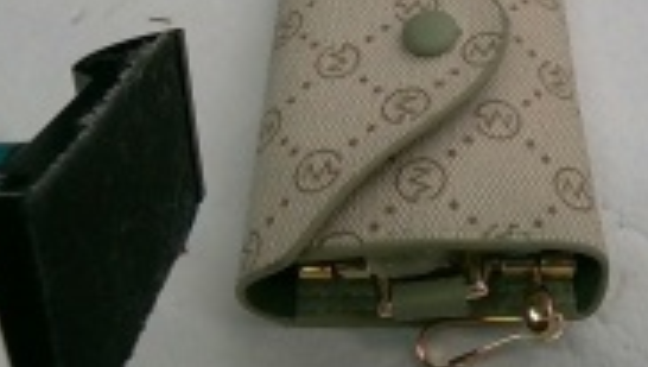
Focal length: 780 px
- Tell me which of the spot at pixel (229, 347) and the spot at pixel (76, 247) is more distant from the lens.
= spot at pixel (229, 347)
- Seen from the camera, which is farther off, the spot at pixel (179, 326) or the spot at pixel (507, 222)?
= spot at pixel (179, 326)
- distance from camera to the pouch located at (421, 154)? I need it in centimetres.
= 13.0
